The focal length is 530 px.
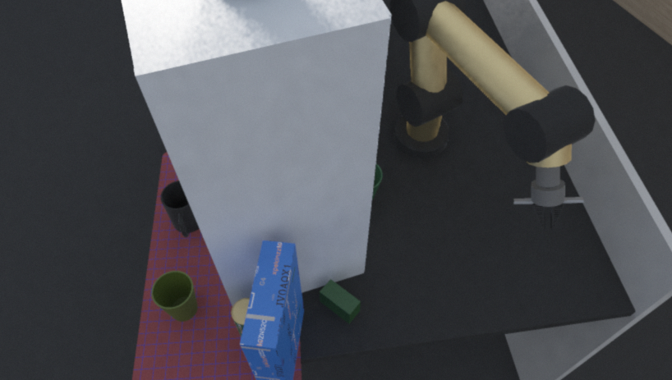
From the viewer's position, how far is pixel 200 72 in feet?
1.917

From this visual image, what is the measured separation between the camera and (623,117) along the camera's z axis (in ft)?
8.161

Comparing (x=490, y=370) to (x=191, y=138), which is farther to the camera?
(x=490, y=370)

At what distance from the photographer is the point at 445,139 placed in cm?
135.2

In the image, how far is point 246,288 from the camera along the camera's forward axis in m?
1.047

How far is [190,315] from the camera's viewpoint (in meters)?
1.100

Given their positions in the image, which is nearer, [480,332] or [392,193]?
[480,332]

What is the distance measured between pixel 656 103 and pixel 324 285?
2.172m

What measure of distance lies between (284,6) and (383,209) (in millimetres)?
721

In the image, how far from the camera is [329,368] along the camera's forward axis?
182.9cm

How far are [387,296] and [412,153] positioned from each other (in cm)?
39.3

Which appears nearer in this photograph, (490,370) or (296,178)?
(296,178)

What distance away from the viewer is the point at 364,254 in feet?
3.619

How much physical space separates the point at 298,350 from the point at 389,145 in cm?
58.2

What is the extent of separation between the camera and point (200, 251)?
1.207 meters

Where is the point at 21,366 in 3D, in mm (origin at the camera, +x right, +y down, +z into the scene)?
(-1096, 616, 1831)

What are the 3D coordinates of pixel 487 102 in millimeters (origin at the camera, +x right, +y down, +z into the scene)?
(422, -245, 1474)
